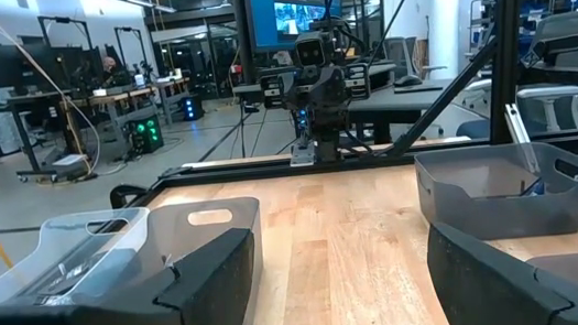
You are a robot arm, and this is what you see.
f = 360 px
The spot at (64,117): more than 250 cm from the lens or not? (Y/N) Y
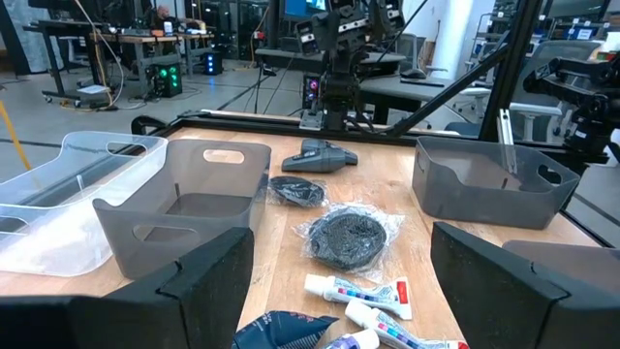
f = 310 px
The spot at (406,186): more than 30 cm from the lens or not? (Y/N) Y
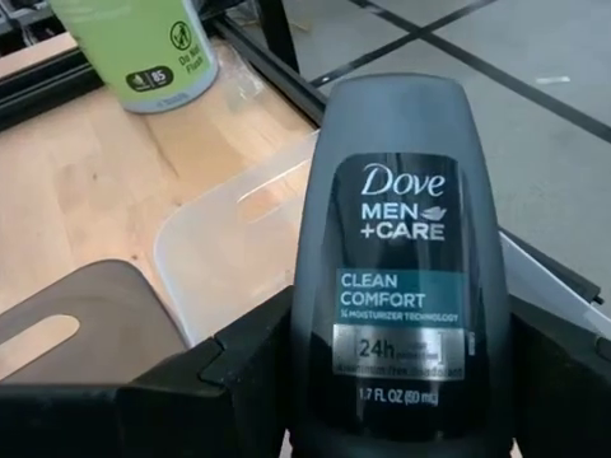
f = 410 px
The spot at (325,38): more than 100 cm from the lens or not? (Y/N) Y
